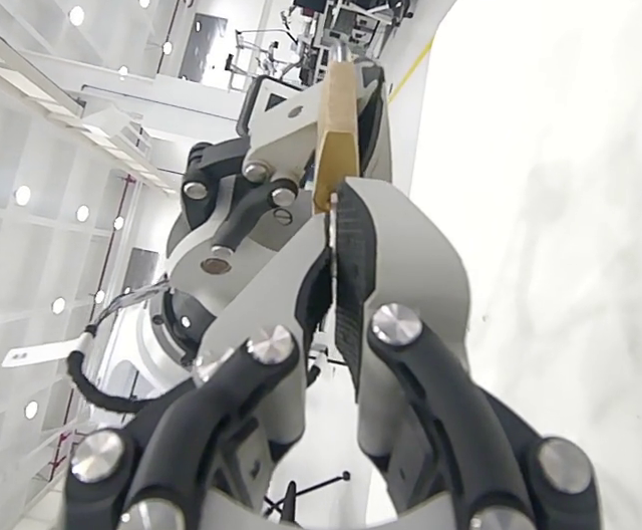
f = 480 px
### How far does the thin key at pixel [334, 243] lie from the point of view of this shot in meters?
0.12

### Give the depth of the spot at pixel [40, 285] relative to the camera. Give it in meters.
5.09

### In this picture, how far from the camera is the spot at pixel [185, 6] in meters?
5.57

